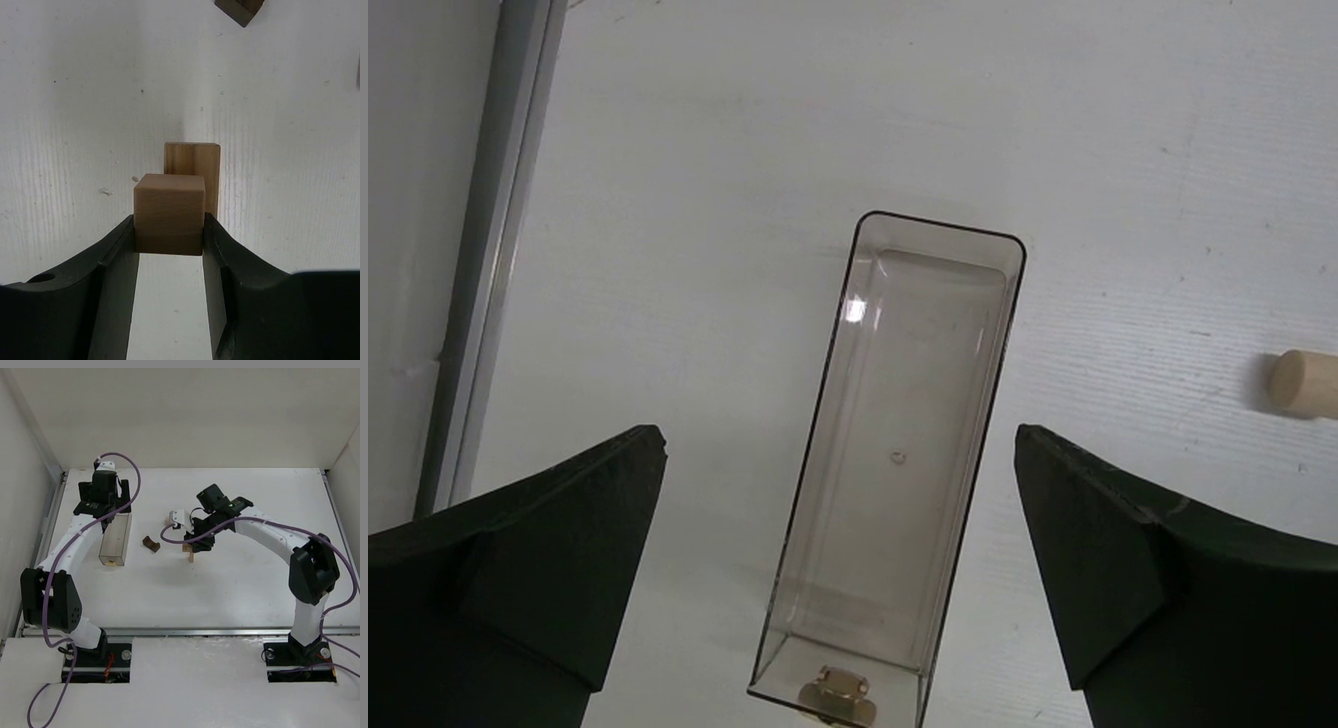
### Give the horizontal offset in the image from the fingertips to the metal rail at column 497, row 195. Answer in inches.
10.0 left

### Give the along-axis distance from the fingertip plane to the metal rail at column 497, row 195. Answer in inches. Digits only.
11.3

